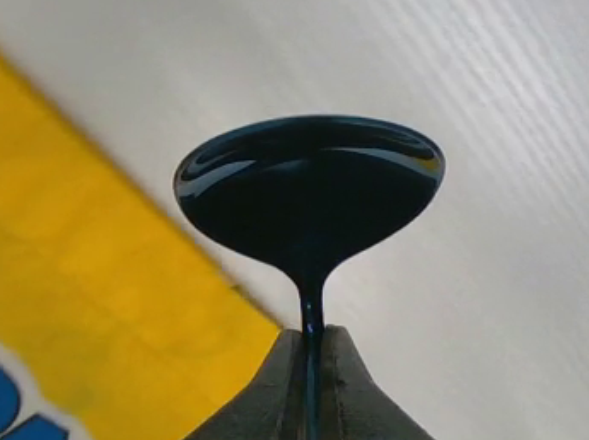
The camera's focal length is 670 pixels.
Operator: How much distance separates the camera from the spot at column 318, row 198?
Robot: 4.8 in.
Operator: How much distance separates the camera from the spot at column 77, row 341?
Robot: 10.4 in.
Operator: How much distance separates the camera from the spot at column 111, row 435?
Robot: 11.1 in.
Operator: How much distance separates the camera from the spot at column 478, row 360?
Robot: 10.8 in.
Operator: How much distance separates the camera from the spot at column 120, row 185?
Robot: 9.5 in.
Operator: How much distance separates the camera from the spot at column 441, row 311?
Robot: 10.4 in.
